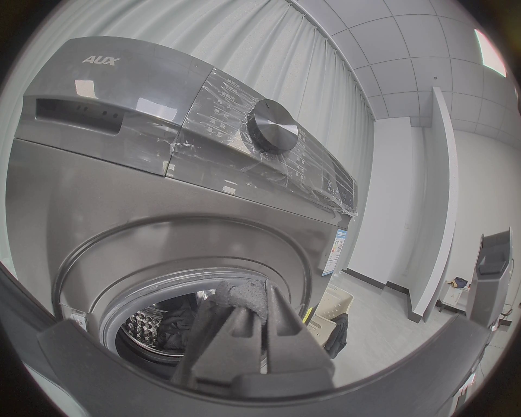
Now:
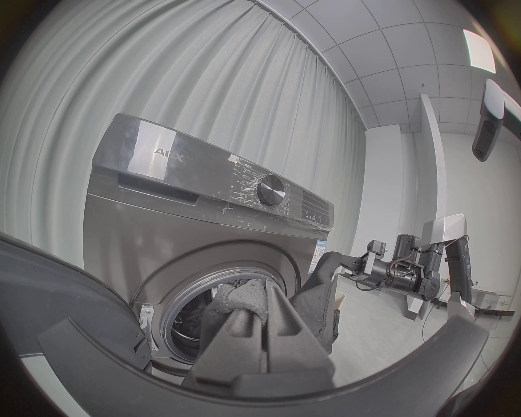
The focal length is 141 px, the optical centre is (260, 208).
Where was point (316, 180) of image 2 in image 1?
hidden
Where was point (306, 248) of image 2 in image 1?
[323, 239]
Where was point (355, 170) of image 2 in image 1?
[363, 161]
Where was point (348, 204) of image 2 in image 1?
hidden
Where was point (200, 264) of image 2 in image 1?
[136, 258]
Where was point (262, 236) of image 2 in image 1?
[255, 212]
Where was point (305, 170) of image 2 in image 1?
hidden
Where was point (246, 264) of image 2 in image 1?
[225, 263]
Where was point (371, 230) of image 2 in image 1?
[377, 225]
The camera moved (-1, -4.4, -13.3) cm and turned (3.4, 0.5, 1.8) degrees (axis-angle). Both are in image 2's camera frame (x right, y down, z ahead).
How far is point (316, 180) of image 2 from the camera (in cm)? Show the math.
Match in image 1: hidden, so can't triangulate
Estimated depth ~ 126.8 cm
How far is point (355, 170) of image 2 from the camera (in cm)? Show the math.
Match in image 1: (363, 161)
Lens distortion: too large to triangulate
Estimated depth ~ 188.4 cm
